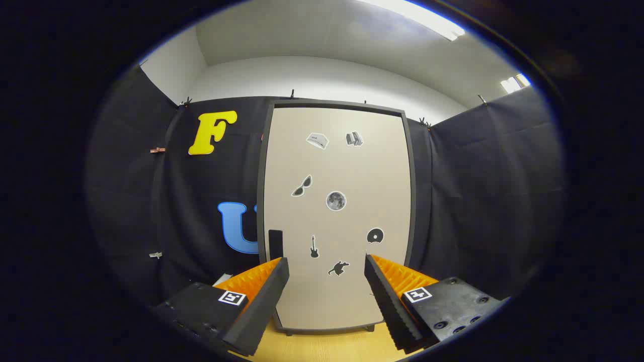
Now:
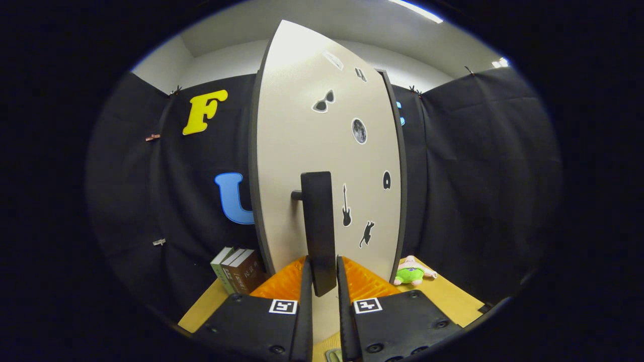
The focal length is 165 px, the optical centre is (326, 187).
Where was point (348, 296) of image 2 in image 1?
on the gripper
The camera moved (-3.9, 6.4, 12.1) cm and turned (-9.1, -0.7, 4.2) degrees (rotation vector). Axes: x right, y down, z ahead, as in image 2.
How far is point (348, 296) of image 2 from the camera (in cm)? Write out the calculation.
In image 1: it moves with the camera, so can't triangulate
Depth by eye ~ 7.2 cm
